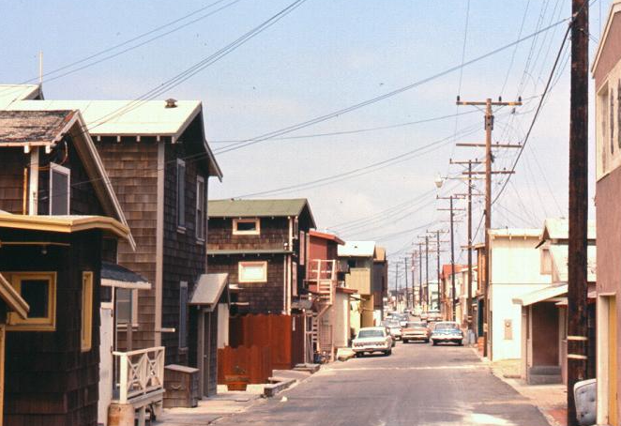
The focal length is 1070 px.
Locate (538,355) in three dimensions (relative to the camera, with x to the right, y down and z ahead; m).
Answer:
(7.84, 4.89, 36.21)

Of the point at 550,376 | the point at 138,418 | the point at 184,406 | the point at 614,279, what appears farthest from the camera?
the point at 550,376

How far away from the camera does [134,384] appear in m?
22.1

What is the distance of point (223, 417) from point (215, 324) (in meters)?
7.03

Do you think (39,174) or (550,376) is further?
(550,376)

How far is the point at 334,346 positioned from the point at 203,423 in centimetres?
3533

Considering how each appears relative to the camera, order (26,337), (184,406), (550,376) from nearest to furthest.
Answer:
(26,337) < (184,406) < (550,376)

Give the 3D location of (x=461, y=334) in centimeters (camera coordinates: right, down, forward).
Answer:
(1036, 832, 7265)

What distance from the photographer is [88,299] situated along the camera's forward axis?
16.9 metres

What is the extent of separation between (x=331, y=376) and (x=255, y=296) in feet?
28.5

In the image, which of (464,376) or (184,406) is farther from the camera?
(464,376)

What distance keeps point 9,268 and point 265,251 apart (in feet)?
109

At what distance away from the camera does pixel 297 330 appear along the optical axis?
46.2 m

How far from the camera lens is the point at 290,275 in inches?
1917

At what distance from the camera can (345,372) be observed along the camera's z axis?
4300 centimetres

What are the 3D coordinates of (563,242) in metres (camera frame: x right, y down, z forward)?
(9.27, 1.07, 38.70)

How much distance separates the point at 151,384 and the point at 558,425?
8.68 metres

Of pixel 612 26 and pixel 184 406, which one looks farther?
pixel 184 406

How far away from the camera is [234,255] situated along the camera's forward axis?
4925 centimetres

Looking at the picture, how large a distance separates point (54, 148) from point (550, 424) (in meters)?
11.5

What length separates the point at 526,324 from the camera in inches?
1472

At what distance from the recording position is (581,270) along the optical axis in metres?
20.1

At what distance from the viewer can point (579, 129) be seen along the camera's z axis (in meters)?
19.5
